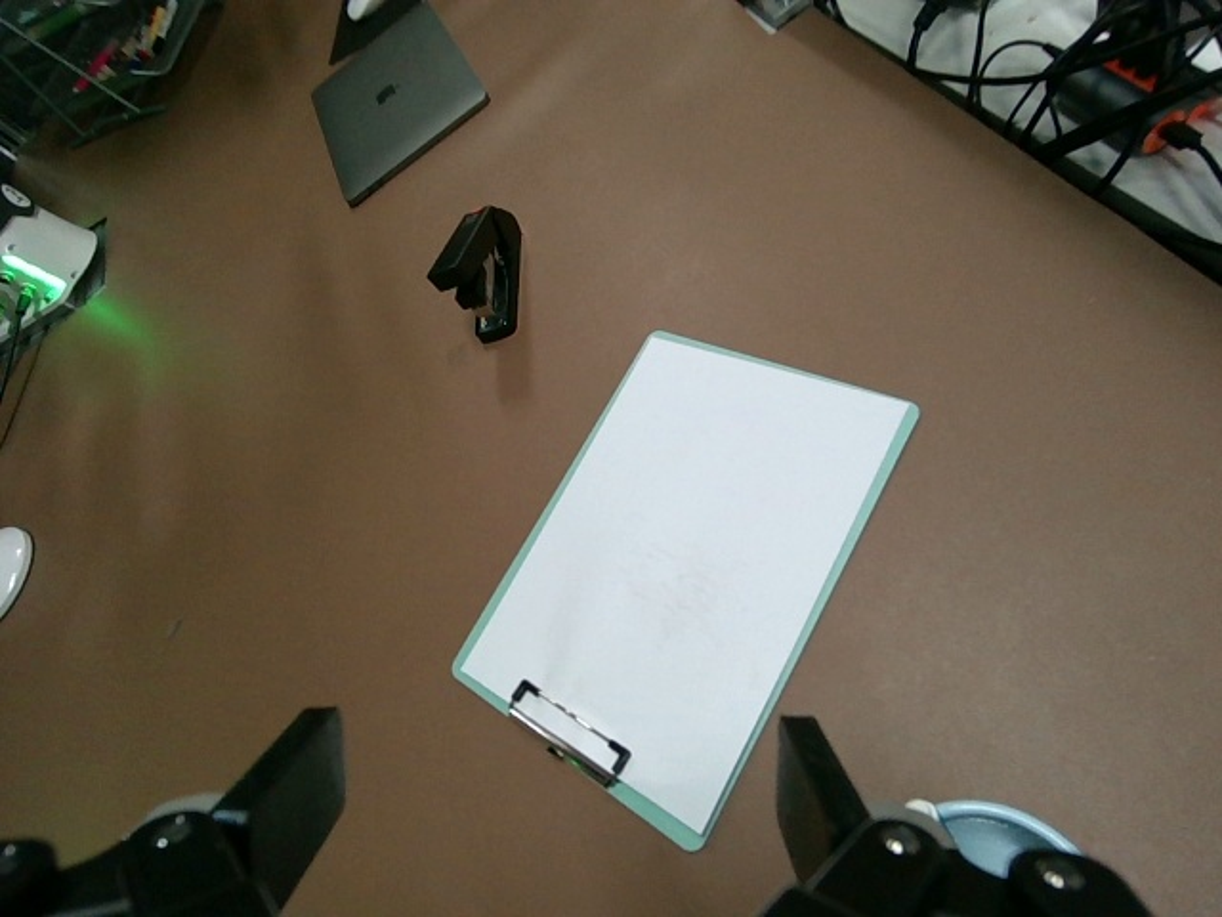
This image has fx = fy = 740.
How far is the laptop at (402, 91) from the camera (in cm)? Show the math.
Actual size: about 21.1 cm
Opposite edges: (328, 149), (458, 48)
Size in pixels = sqrt((458 - 328)^2 + (149 - 48)^2) = 165 px
Distance = focal length * actual size / size in pixels = 740 * 21.1 / 165 = 94.6 cm
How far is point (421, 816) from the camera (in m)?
0.504
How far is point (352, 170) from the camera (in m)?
0.908
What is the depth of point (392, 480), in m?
0.656
